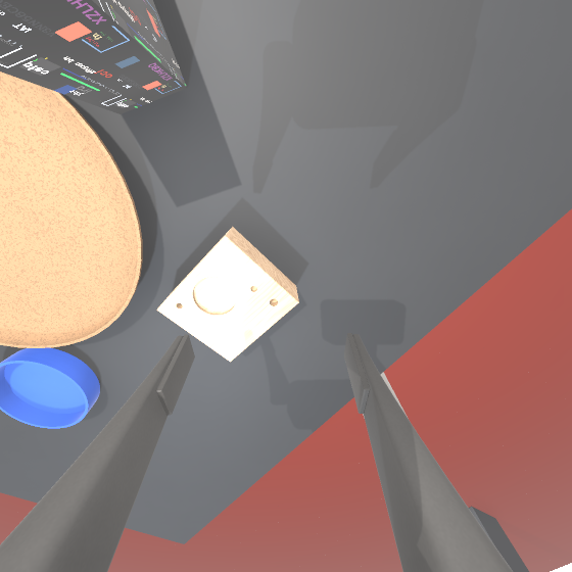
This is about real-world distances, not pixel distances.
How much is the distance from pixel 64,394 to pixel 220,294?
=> approx. 9 inches
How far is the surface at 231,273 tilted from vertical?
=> approx. 90 deg
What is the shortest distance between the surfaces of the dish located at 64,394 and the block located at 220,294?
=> approx. 5 inches
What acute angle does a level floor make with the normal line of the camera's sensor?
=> approx. 65 deg
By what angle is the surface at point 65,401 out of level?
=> approx. 0 deg
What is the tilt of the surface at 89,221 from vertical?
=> approx. 90 deg
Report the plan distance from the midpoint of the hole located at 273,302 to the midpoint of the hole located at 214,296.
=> approx. 2 inches
